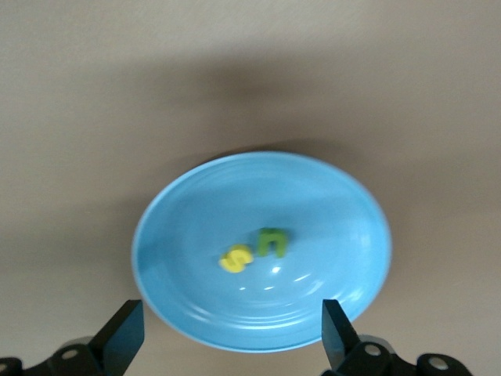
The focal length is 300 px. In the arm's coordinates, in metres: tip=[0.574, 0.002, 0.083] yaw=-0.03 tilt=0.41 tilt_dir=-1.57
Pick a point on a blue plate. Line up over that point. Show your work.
Blue plate: pixel (263, 309)
Where the gripper would land: (237, 220)
Gap right in the image ≈ 0.020 m
Gap up in the image ≈ -0.096 m
Image right, in the arm's axes = (cos(yaw), sin(yaw)) = (cos(-0.03), sin(-0.03)) = (1.000, -0.030)
Image up, in the arm's axes = (-sin(yaw), cos(yaw)) = (0.030, 1.000)
Move = gap right * image right + gap up * image up = 0.020 * (1.000, -0.030) + (-0.096) * (0.030, 1.000) = (0.017, -0.097) m
New position = tip + move = (0.574, 0.002) + (0.017, -0.097) = (0.591, -0.095) m
Distance to move = sqrt(0.017^2 + (-0.097)^2) = 0.098 m
Lined up before moving (within 0.02 m)? 0.098 >= 0.02, so no
